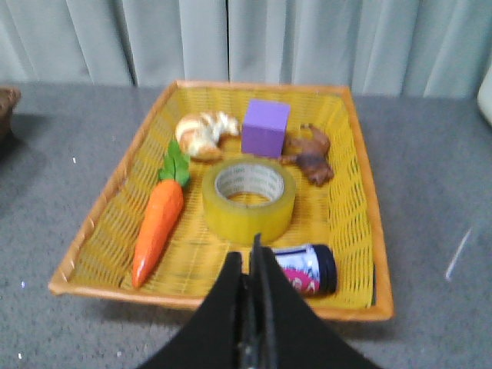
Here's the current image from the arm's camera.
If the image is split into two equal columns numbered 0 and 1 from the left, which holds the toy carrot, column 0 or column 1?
column 0
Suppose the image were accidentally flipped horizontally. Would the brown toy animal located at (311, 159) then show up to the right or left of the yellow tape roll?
left
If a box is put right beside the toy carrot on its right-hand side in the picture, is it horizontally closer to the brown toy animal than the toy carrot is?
yes
